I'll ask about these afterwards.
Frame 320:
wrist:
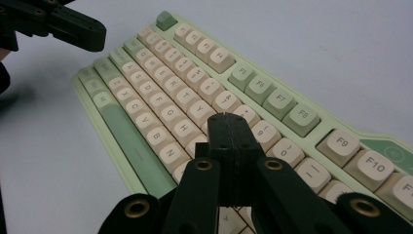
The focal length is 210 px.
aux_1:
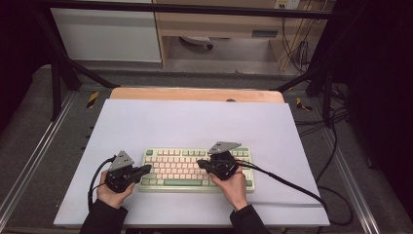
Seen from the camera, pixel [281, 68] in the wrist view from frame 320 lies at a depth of 9 inches.
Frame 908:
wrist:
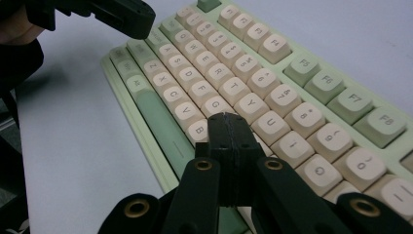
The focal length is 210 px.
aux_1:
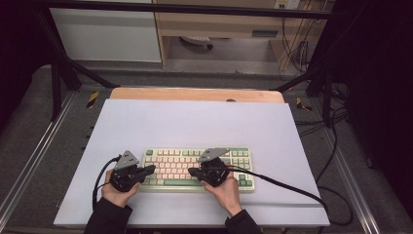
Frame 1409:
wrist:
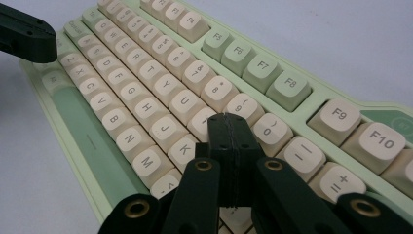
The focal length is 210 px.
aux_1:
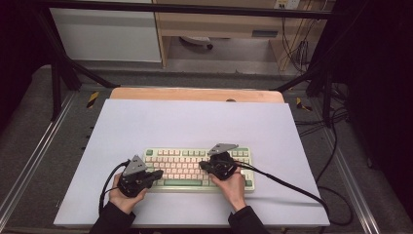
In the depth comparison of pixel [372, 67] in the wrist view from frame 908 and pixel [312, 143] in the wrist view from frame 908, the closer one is pixel [312, 143] in the wrist view from frame 908.
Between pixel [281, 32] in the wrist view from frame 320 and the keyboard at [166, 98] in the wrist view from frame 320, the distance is 6 inches.
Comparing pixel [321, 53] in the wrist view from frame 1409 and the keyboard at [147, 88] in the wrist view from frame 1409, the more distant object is pixel [321, 53] in the wrist view from frame 1409.
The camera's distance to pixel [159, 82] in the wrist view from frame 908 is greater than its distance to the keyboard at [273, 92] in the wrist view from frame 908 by 1 inch.
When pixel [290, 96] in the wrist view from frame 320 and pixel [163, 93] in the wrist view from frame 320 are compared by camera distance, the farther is pixel [163, 93] in the wrist view from frame 320.
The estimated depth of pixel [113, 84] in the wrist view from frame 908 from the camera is 7 inches.
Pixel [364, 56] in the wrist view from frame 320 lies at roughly 8 inches from the camera.
